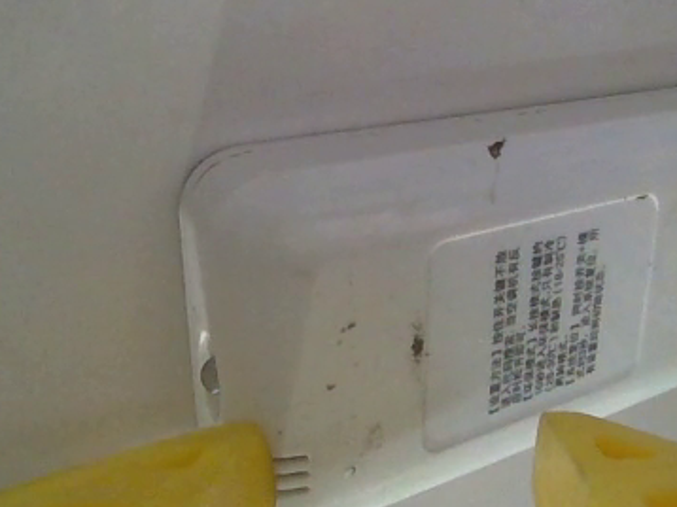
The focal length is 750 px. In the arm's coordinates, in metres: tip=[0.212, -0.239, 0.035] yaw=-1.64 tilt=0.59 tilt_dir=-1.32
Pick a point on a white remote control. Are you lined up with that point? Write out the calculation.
White remote control: pixel (399, 269)
Where the gripper would land: (384, 440)
Error right in the picture ≈ 0.002 m
Error up in the picture ≈ 0.023 m
Picture right, in the arm's axes = (cos(yaw), sin(yaw)) = (cos(-1.64), sin(-1.64)) = (-0.069, -0.998)
Picture up, in the arm's axes = (-sin(yaw), cos(yaw)) = (0.998, -0.069)
Move = error right × picture right + error up × picture up = 0.002 × (-0.069, -0.998) + 0.023 × (0.998, -0.069) = (0.023, -0.004) m
New position = tip + move = (0.212, -0.239) + (0.023, -0.004) = (0.235, -0.243) m
Distance to move = √(0.023² + (-0.004)²) = 0.023 m
Lined up (within 0.02 m)? 0.023 ≥ 0.02, so no
